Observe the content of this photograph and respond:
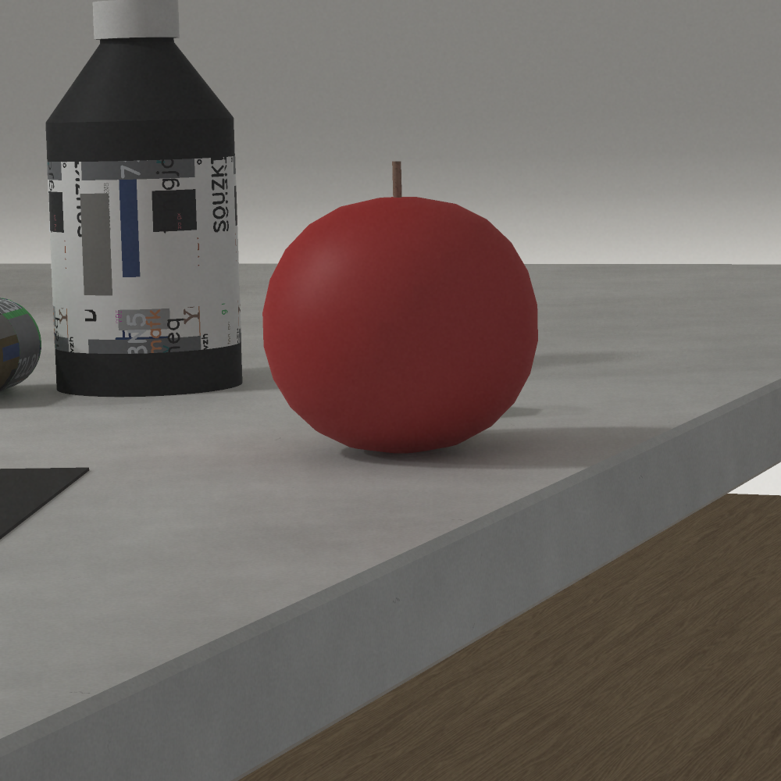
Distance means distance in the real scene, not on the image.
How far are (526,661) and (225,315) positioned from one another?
2.79 metres

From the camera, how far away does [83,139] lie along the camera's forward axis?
2.834 ft

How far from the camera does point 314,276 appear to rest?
2.253 ft

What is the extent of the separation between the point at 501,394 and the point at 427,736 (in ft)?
8.41

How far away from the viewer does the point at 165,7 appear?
877mm

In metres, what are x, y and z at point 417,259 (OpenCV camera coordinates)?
(0.007, -0.035, 0.680)

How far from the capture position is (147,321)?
2.843 ft

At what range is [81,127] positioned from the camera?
0.86 m

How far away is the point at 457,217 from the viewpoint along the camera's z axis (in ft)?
2.29

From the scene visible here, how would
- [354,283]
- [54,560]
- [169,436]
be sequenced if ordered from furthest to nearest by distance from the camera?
[169,436] > [354,283] > [54,560]

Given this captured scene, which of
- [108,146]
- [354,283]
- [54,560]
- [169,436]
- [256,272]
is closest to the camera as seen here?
[54,560]

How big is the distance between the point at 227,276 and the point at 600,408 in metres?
0.15

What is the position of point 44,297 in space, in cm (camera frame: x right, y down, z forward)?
(-18.3, -4.9, 133.3)

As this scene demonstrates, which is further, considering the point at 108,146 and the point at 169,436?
the point at 108,146

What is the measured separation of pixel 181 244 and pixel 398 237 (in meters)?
0.20

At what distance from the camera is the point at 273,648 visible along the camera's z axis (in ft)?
1.61

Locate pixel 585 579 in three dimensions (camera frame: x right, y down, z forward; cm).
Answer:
(32.8, 31.7, 423.8)

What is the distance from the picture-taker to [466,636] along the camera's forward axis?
59.0cm

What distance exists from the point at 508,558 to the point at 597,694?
2842mm

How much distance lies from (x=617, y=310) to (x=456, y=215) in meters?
0.47

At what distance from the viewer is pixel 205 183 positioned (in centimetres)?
87.1

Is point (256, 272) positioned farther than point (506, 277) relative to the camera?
Yes

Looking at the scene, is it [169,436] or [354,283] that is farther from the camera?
[169,436]
